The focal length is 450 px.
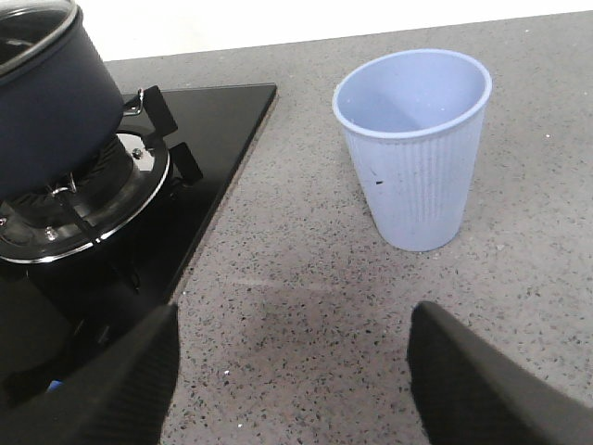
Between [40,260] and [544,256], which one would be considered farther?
[40,260]

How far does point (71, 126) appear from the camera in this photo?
33.7 centimetres

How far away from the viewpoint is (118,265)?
0.357 metres

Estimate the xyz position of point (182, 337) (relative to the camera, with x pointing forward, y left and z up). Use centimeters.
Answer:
(30.0, 7.8, -8.2)

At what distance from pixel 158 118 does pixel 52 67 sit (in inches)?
5.16

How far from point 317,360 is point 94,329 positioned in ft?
0.529

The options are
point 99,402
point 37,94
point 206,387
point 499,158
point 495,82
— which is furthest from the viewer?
point 495,82

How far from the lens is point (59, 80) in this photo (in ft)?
1.054

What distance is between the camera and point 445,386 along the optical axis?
95 millimetres

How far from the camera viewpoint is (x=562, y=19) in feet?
1.514

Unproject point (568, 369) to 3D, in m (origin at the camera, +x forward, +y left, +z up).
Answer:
(0.233, -0.137, -0.080)

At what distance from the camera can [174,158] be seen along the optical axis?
0.441 m

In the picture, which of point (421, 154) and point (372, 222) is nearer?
point (421, 154)

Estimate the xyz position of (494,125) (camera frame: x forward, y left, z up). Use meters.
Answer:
(0.375, -0.160, 0.072)

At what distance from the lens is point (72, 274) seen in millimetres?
361

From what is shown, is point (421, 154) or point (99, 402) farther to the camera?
point (421, 154)

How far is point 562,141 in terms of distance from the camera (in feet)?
1.130

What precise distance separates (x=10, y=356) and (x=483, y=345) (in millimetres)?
336

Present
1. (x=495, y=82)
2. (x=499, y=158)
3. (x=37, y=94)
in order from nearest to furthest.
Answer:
1. (x=37, y=94)
2. (x=499, y=158)
3. (x=495, y=82)

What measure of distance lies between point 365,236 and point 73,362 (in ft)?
0.702

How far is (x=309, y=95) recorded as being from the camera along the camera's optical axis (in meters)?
0.477

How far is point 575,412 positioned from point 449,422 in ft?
0.093

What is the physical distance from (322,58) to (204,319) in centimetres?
34.3
